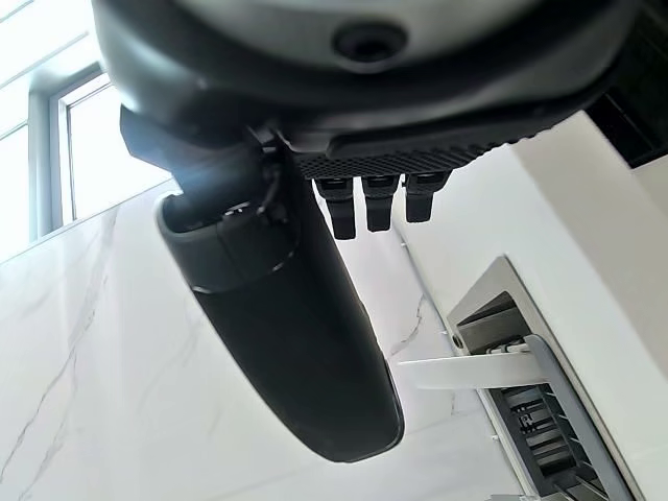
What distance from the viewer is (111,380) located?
0.709 meters

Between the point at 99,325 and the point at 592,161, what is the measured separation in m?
0.940

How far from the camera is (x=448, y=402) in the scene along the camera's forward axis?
1.885 ft

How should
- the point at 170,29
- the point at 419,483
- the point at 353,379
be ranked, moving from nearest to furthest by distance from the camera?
the point at 170,29 < the point at 353,379 < the point at 419,483

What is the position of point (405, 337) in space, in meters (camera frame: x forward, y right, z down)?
(0.621, 0.143, 0.152)

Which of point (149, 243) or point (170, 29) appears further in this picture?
point (149, 243)

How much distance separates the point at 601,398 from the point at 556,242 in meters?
0.102

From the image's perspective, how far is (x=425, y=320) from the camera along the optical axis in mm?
624

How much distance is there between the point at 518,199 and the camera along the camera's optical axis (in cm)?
18.6

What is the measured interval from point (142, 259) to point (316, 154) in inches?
34.48

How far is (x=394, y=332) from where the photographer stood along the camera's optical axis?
627 mm

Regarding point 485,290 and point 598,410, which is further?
point 485,290

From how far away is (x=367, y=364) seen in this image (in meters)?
0.075

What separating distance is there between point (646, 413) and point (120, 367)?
864mm

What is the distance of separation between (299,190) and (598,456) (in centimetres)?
26.1

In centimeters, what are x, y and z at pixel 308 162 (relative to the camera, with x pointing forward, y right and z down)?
(7.3, -0.6, -2.3)

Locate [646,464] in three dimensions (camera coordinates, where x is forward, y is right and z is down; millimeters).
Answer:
(168, 172, 112)

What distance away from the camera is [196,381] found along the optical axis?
2.209 feet

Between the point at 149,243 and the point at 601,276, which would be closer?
the point at 601,276

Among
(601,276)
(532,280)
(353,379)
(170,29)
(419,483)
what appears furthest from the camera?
(419,483)

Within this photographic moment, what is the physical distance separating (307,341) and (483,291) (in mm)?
258

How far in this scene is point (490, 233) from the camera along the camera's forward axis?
0.771 ft

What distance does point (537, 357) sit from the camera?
0.747 feet
